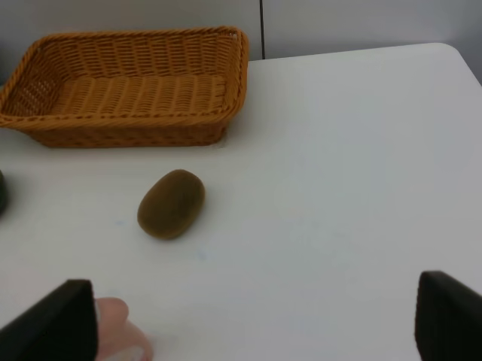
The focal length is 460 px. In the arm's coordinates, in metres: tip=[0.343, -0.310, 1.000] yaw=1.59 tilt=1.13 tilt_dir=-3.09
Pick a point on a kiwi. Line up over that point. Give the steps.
Kiwi: pixel (171, 204)
Going straight down, the gripper lands: below the picture
Gap right in the picture ≈ -0.077 m
Gap up in the picture ≈ 0.231 m
Picture right, in the arm's axes = (cos(yaw), sin(yaw)) = (cos(1.59), sin(1.59)) = (-0.019, 1.000)
Picture up, in the arm's axes = (-sin(yaw), cos(yaw)) = (-1.000, -0.019)
Move = gap right · picture right + gap up · picture up = -0.077 · (-0.019, 1.000) + 0.231 · (-1.000, -0.019) = (-0.230, -0.081) m
Target = tip + move = (0.343, -0.310) + (-0.230, -0.081) = (0.113, -0.391) m
Distance to move = √((-0.230)² + (-0.081)²) = 0.244 m
Lined up to begin with (within 0.02 m)? 0.244 ≥ 0.02, so no
